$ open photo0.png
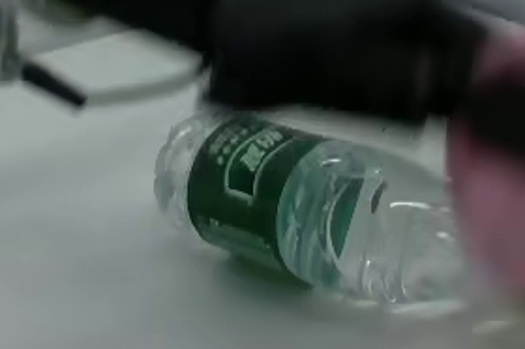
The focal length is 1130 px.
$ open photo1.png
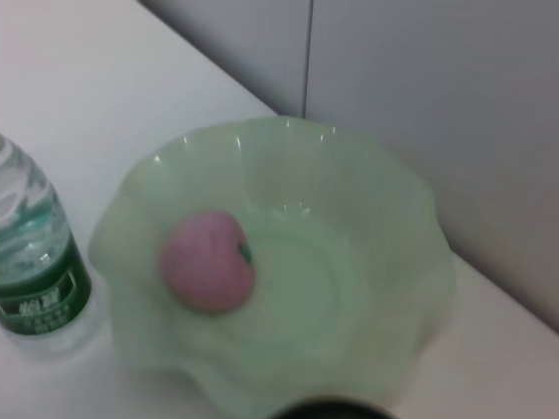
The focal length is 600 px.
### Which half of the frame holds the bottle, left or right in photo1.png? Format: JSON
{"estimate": "left"}

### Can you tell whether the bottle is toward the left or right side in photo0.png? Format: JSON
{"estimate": "right"}

